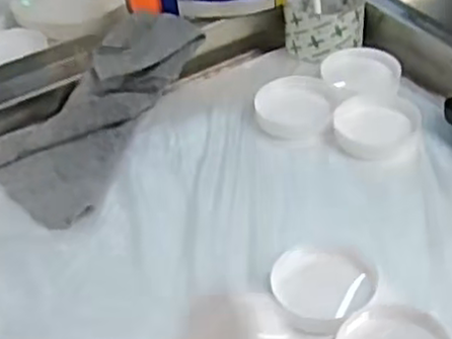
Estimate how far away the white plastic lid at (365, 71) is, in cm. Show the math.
Opposite edges: (319, 67), (401, 75)
True span ≈ 8.0 cm
Span in pixels = sqrt((401 - 319)^2 + (75 - 67)^2) = 82 px
Focal length ≈ 730 px
Depth = focal length * true span / span in pixels = 730 * 8.0 / 82 = 71.2 cm
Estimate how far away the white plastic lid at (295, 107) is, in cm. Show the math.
Opposite edges: (253, 101), (338, 101)
True span ≈ 7.9 cm
Span in pixels = 338 - 253 = 85 px
Depth = focal length * true span / span in pixels = 730 * 7.9 / 85 = 67.8 cm
